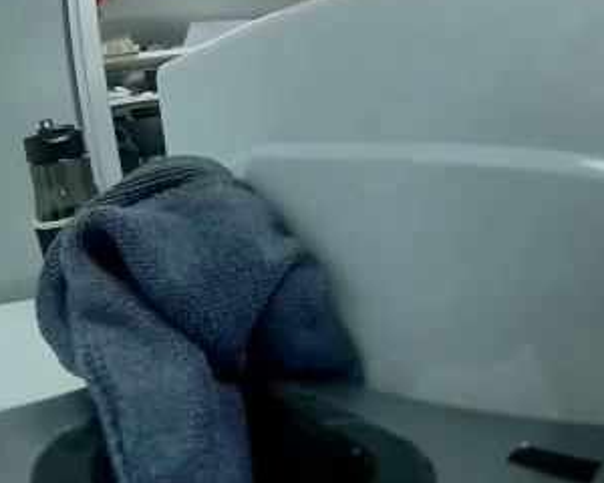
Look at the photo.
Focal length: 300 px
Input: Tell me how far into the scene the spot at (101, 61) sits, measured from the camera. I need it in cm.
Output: 39.6
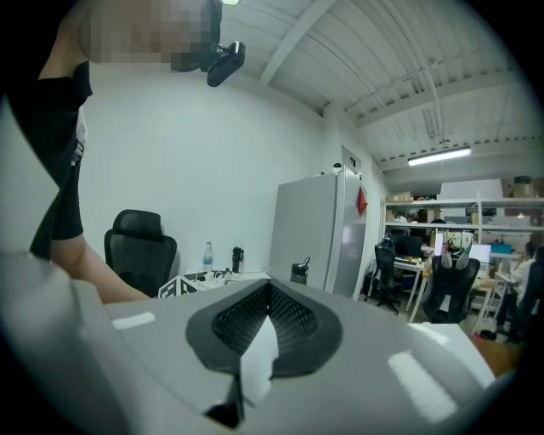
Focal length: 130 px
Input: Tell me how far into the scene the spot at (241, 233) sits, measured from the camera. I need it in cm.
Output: 100.1
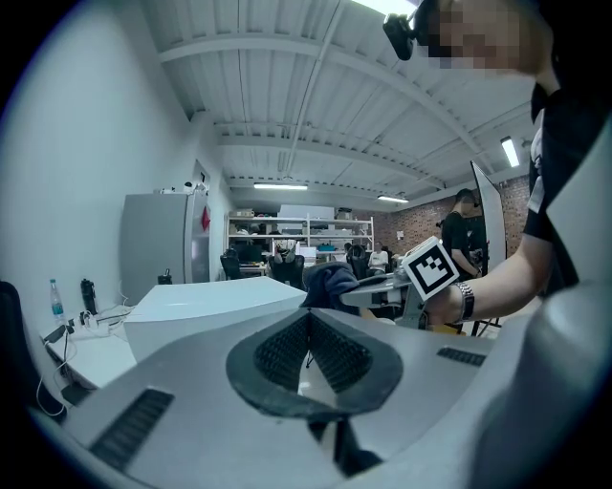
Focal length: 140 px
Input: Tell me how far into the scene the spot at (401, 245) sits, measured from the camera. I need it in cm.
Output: 455.7
